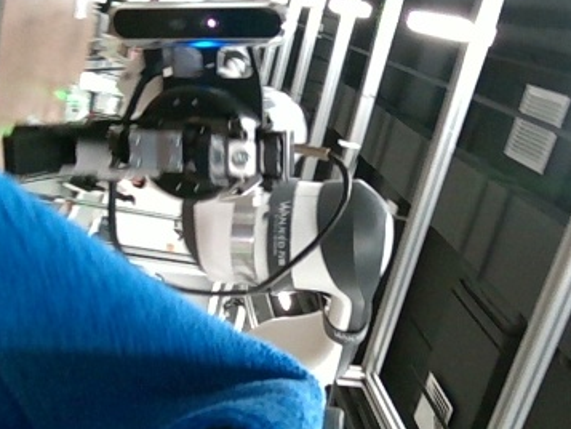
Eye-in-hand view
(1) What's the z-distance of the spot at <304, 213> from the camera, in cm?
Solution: Estimated at 53cm.
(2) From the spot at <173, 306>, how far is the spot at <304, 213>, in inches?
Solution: My estimate is 15in.
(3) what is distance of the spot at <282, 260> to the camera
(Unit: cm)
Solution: Somewhere near 53cm.
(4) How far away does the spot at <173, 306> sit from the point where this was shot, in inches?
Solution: Its depth is about 6in.
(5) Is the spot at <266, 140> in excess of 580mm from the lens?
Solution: No.
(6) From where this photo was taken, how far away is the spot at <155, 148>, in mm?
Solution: Estimated at 343mm.
